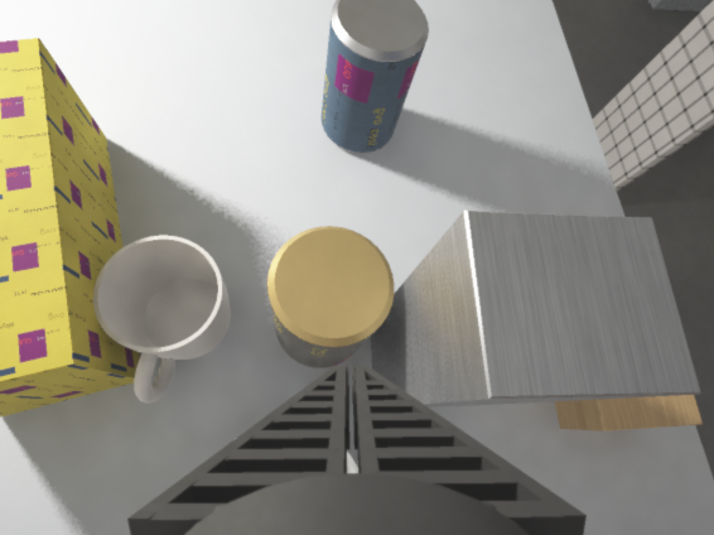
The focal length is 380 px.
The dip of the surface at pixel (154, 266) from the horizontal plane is 86 degrees.
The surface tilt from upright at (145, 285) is 6 degrees.
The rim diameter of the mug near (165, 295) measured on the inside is 73 mm.
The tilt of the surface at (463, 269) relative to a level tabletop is 90 degrees.
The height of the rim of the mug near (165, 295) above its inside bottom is 67 mm.
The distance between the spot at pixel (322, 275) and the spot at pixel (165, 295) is 162 mm.
